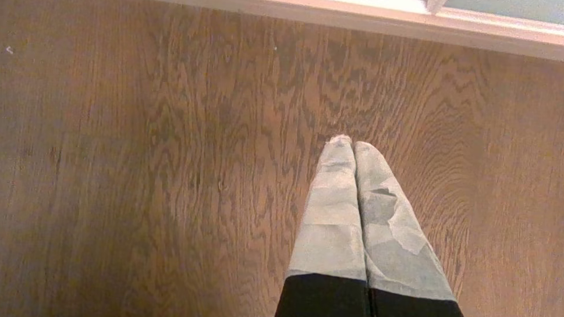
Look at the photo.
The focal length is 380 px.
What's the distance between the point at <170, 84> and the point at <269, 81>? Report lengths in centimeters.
Around 15 cm.

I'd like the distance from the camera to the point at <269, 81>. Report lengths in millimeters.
Around 578 mm.

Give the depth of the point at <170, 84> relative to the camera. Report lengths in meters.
Around 0.59 m.

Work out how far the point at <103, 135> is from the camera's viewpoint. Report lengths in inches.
Around 23 in.

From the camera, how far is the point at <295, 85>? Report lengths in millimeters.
Around 575 mm.

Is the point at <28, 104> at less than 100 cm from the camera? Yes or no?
Yes.

